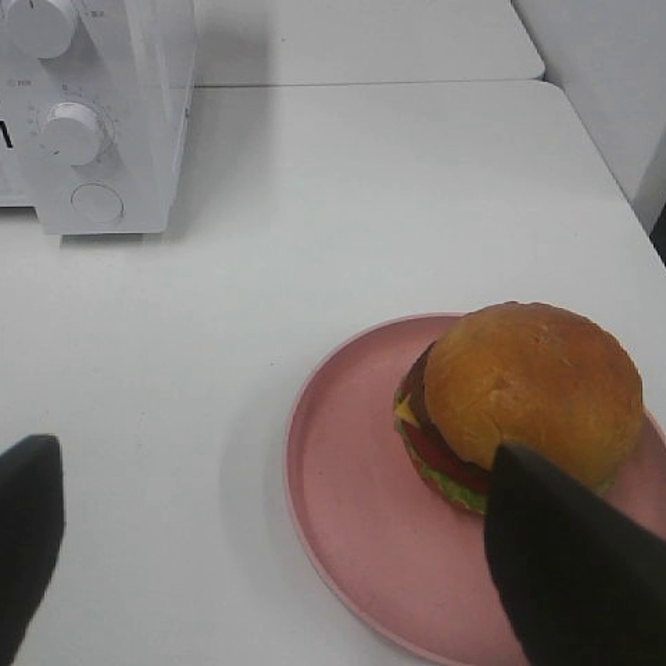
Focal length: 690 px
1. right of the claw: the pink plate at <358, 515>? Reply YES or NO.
YES
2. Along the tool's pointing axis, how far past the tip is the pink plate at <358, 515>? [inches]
7.7 inches
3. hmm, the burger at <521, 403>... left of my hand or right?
Right
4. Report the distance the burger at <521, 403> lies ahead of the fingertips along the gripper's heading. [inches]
7.0 inches
